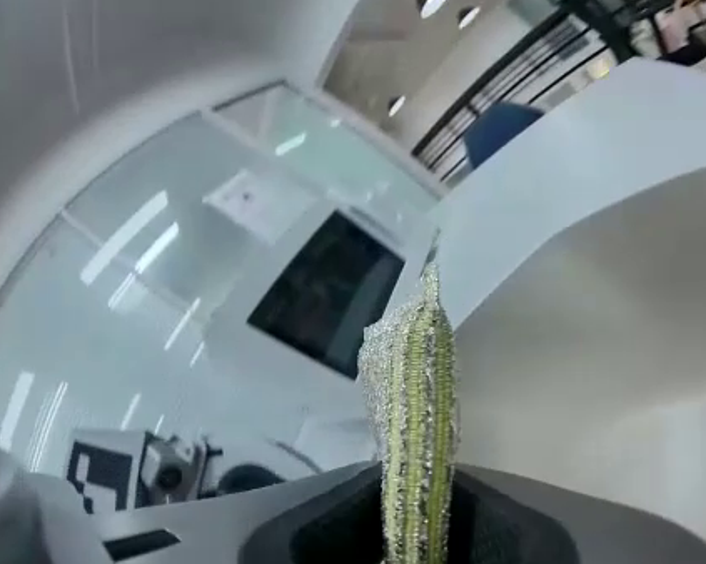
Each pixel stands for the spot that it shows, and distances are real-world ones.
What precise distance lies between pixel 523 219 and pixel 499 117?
41.03 inches

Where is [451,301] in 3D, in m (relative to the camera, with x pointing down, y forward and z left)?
(0.026, 0.362, -0.148)

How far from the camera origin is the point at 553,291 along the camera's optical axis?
0.355ft

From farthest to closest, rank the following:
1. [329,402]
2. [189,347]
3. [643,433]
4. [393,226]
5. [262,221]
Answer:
[262,221], [189,347], [393,226], [329,402], [643,433]

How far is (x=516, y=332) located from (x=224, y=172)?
5.631 feet

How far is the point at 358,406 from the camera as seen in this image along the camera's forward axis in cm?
32.7

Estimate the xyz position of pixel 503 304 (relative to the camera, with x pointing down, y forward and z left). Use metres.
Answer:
(0.010, 0.125, -0.083)

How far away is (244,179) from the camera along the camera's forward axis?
4.890 feet

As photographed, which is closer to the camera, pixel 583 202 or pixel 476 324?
pixel 476 324

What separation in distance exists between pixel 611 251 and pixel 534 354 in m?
0.071

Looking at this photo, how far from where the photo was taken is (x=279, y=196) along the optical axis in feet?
5.043

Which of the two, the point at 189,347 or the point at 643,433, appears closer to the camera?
the point at 643,433

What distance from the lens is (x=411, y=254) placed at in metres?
0.505

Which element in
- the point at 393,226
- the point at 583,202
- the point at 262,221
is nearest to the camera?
the point at 583,202

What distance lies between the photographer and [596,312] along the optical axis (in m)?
0.094

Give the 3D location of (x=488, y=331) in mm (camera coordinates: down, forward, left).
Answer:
(27, 129, -77)

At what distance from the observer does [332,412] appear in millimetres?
345

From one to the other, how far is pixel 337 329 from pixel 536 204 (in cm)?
34.6

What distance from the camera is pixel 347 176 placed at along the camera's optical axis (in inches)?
72.91

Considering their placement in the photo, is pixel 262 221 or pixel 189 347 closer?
pixel 189 347

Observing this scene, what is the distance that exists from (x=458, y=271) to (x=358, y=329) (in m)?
0.196

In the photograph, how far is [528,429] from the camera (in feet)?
0.364

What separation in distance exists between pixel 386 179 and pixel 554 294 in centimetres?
210.2
